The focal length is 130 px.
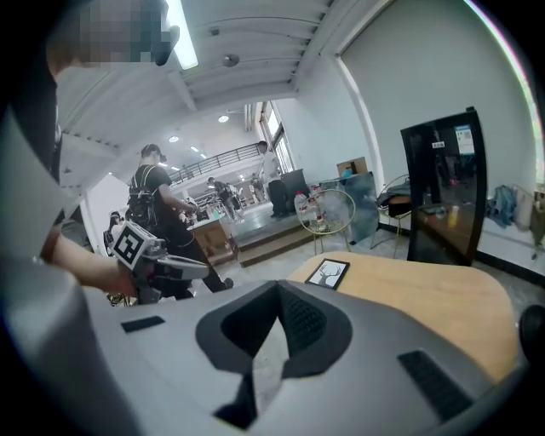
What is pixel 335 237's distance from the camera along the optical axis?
1784 millimetres

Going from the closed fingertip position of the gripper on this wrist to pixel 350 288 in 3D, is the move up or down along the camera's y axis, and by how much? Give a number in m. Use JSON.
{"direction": "down", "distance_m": 0.257}

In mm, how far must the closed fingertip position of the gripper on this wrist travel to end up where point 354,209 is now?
1194

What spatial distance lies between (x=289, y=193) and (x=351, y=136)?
5.246 ft

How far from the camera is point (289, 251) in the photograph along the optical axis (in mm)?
1838

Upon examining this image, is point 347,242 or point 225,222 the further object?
point 225,222

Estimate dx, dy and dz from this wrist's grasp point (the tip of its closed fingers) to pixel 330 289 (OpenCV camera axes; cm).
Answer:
(23.6, 26.4, 37.8)

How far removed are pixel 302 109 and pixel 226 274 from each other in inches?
131.31

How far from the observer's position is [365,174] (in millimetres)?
1322

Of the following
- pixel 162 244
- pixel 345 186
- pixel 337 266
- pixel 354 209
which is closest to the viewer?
pixel 162 244

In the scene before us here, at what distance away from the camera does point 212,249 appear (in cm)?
199.8

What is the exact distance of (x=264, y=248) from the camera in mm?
1962

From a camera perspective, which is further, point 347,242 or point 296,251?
point 296,251

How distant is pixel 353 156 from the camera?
1.561 m

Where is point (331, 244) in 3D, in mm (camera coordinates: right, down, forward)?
(734, 397, 1639)

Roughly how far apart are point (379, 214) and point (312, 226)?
102.0 centimetres

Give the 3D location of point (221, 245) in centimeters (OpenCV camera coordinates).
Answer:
(-92.8, 50.2, 200.4)

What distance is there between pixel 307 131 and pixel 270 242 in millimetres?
2368

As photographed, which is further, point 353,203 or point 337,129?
point 337,129

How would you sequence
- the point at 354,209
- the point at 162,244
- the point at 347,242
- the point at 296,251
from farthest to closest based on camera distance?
the point at 296,251
the point at 347,242
the point at 354,209
the point at 162,244

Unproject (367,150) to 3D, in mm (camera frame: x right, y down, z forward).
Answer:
(1124, -818, 1307)

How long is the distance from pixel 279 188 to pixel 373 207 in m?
1.705

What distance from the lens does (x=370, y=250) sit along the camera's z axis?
4.024 ft

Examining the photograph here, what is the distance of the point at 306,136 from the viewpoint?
2.490m

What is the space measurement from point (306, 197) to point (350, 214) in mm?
997

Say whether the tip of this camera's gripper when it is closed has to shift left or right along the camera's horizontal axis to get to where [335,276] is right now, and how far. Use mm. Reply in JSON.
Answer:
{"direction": "right", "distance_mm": 282}

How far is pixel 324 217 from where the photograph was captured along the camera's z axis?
1.875 m
